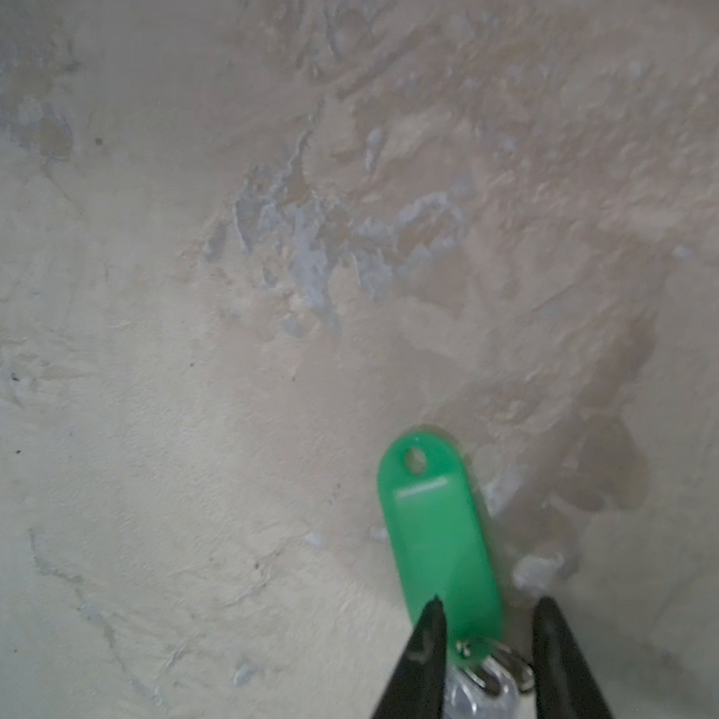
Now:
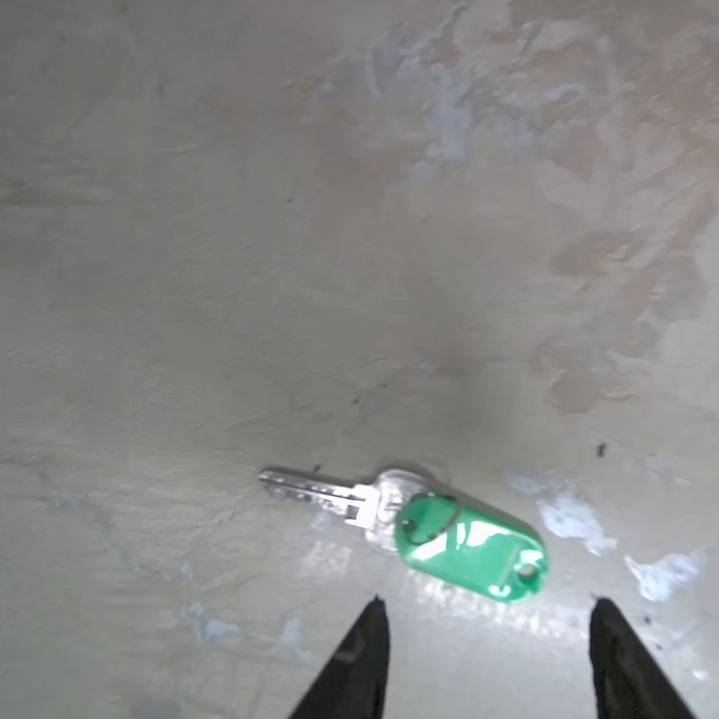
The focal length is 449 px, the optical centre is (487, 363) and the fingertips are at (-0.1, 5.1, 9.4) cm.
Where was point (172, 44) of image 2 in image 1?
[109, 233]
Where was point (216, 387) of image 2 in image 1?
[161, 536]
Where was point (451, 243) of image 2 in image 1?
[321, 405]
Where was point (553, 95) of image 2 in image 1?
[410, 213]
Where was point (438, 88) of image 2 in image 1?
[294, 231]
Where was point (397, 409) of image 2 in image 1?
[290, 580]
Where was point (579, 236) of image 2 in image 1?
[456, 390]
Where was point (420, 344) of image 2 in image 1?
[303, 514]
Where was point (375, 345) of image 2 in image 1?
[266, 511]
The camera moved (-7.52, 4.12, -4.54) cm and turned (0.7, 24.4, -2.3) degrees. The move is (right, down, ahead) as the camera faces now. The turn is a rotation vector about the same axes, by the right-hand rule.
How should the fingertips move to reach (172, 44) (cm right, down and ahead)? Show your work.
Match in image 1: (109, 233)
Lens distortion: small
Without the rotation = (109, 233) rotated by (-0.7, -24.4, 2.3) degrees = (-435, 110)
Disparity in x = -435 - 172 = -607 px
Pixels from centre = -435 - 487 = -922 px
Depth = (focal length · move right - pixels from centre · move ahead) / disparity = (449 · (-7.52) - (-922) · (-4.54)) / (-607) = (-3376.48 - 4185.88) / (-607) = -7562.36 / (-607) = 12.5 cm
Right of the camera ≈ -8.8 cm
Down from the camera ≈ -8.3 cm
From the fingertips = (right, down, depth) - fingertips = (-8.8, -8.3, 12.5) - (-0.1, 5.1, 9.4) = (-8.7, -13.4, 3.1) cm
Is that point where the fingertips would close? no
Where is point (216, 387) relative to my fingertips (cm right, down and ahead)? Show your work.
Match in image 1: (161, 536)
Lens distortion: small
Without the rotation = (161, 536) rotated by (-0.7, -24.4, 2.3) degrees = (-323, 630)
Disparity in x = -323 - 216 = -539 px
Pixels from centre = -323 - 487 = -810 px
Depth = (focal length · move right - pixels from centre · move ahead) / disparity = (449 · (-7.52) - (-810) · (-4.54)) / (-539) = (-3376.48 - 3677.4) / (-539) = -7053.88 / (-539) = 13.1 cm
Right of the camera = (x - centre x) · depth / focal length = (216 - 487) · 13.1 / 449 = -7.9 cm
Down from the camera = (y - centre y) · depth / focal length = (387 - 363) · 13.1 / 449 = 0.7 cm
From the fingertips = (right, down, depth) - fingertips = (-7.9, 0.7, 13.1) - (-0.1, 5.1, 9.4) = (-7.8, -4.4, 3.7) cm
Is that point where the fingertips would close? no
